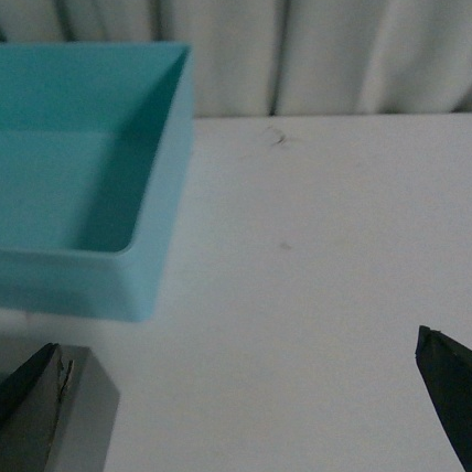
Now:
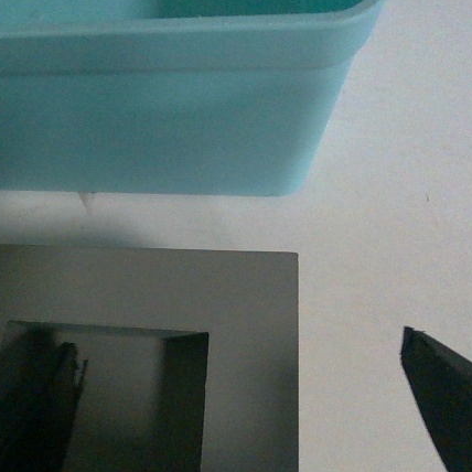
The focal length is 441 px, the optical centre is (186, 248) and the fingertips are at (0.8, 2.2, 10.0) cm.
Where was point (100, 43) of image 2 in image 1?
[9, 254]
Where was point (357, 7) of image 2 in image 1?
[122, 251]
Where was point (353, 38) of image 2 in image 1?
[124, 261]
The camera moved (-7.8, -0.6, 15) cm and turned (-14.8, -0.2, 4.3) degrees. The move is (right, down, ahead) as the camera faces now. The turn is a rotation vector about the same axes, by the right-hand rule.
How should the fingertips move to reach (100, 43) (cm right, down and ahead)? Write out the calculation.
Same point in image 1: (9, 254)
Lens distortion: small
With the camera's turn undone = (9, 254) rotated by (14.8, 0.2, -4.3) degrees = (3, 152)
Parallax in y = 152 - 43 = 109 px
Pixels from centre = 152 - 248 = -96 px
Depth = (focal length * move down - pixels from centre * move ahead) / parallax = (441 * (-0.6) - (-96) * 15) / 109 = (-264.6 - (-1440)) / 109 = 1175.4 / 109 = 10.8 cm
Right of the camera = (x - centre x) * depth / focal length = (100 - 186) * 10.8 / 441 = -2.1 cm
Down from the camera = (y - centre y) * depth / focal length = (43 - 248) * 10.8 / 441 = -5.0 cm
Offset = (right, down, depth) - fingertips = (-2.1, -5.0, 10.8) - (0.8, 2.2, 10.0) = (-2.9, -7.2, 0.8) cm
Would the fingertips close on that exact spot? no
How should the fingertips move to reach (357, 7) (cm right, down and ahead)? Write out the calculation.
Same point in image 1: (122, 251)
Lens distortion: small
With the camera's turn undone = (122, 251) rotated by (14.8, 0.2, -4.3) degrees = (118, 140)
Parallax in x = 118 - 357 = -239 px
Pixels from centre = 118 - 186 = -68 px
Depth = (focal length * move right - pixels from centre * move ahead) / parallax = (441 * (-7.8) - (-68) * 15) / (-239) = (-3439.8 - (-1020)) / (-239) = -2419.8 / (-239) = 10.1 cm
Right of the camera = (x - centre x) * depth / focal length = (357 - 186) * 10.1 / 441 = 3.9 cm
Down from the camera = (y - centre y) * depth / focal length = (7 - 248) * 10.1 / 441 = -5.5 cm
Offset = (right, down, depth) - fingertips = (3.9, -5.5, 10.1) - (0.8, 2.2, 10.0) = (3.1, -7.7, 0.1) cm
Would the fingertips close on that exact spot? no
